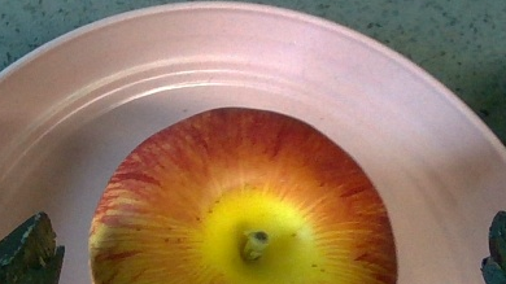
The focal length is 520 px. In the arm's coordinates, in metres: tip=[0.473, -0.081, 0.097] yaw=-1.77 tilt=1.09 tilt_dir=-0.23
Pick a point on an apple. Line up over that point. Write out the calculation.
Apple: pixel (244, 258)
Spot straight below the gripper: (259, 225)
Offset right in the image ≈ -0.003 m
Offset up in the image ≈ -0.006 m
Image right, in the arm's axes = (cos(yaw), sin(yaw)) = (cos(-1.77), sin(-1.77)) = (-0.198, -0.980)
Image up, in the arm's axes = (-sin(yaw), cos(yaw)) = (0.980, -0.198)
Move = offset right * image right + offset up * image up = -0.003 * (-0.198, -0.980) + (-0.006) * (0.980, -0.198) = (-0.005, 0.004) m
Goal = tip + move = (0.473, -0.081) + (-0.005, 0.004) = (0.468, -0.077) m
Length of the move = sqrt((-0.005)^2 + 0.004^2) = 0.006 m
Lined up before the move (within 0.02 m)? 0.006 < 0.02, so yes
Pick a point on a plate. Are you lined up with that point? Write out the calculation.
Plate: pixel (126, 71)
Spot straight below the gripper: (259, 225)
Offset right in the image ≈ -0.037 m
Offset up in the image ≈ 0.070 m
Image right, in the arm's axes = (cos(yaw), sin(yaw)) = (cos(-1.77), sin(-1.77)) = (-0.198, -0.980)
Image up, in the arm's axes = (-sin(yaw), cos(yaw)) = (0.980, -0.198)
Move = offset right * image right + offset up * image up = -0.037 * (-0.198, -0.980) + 0.070 * (0.980, -0.198) = (0.076, 0.022) m
Goal = tip + move = (0.473, -0.081) + (0.076, 0.022) = (0.549, -0.059) m
Length of the move = sqrt(0.076^2 + 0.022^2) = 0.079 m
Lined up (within 0.02 m)? 0.079 >= 0.02, so no
